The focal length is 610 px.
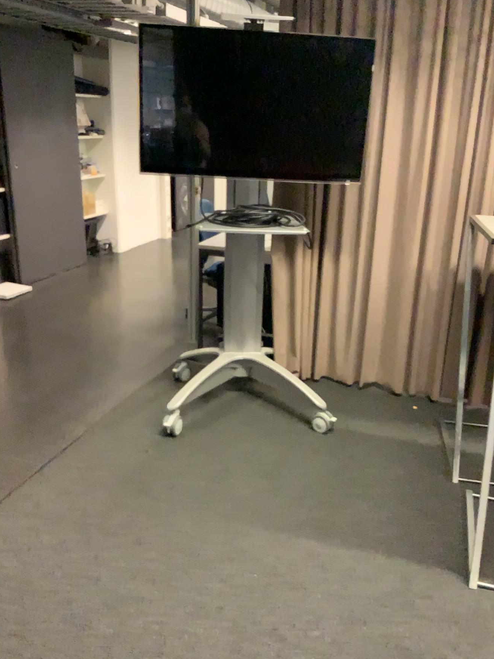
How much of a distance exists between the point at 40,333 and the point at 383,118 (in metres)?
2.75

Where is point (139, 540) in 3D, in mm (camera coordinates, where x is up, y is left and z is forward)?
(-786, 399, 2266)

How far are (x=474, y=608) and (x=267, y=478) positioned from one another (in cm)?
99

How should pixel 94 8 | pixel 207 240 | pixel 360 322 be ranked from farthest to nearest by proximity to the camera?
pixel 94 8 → pixel 360 322 → pixel 207 240

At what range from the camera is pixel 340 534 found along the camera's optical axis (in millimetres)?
2325

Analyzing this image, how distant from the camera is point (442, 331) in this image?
337 centimetres

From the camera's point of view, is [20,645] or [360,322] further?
[360,322]

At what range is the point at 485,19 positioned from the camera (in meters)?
2.83

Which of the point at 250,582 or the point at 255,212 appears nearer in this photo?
the point at 250,582

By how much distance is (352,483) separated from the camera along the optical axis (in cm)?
266

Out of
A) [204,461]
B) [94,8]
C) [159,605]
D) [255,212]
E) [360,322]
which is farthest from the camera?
[94,8]

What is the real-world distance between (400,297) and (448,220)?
48 cm

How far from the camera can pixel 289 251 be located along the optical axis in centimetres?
344

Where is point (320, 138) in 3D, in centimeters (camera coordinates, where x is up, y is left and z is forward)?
(93, -36, 294)

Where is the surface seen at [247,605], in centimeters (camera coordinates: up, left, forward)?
(-90, 0, 198)

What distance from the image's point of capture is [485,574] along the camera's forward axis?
2.13m

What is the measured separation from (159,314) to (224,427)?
1973 millimetres

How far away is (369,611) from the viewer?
196 cm

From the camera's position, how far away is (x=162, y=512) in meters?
2.43

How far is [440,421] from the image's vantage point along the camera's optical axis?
325cm

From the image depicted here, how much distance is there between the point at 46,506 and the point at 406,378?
2.06 m

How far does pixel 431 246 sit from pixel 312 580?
6.32 feet

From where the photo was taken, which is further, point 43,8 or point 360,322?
point 43,8
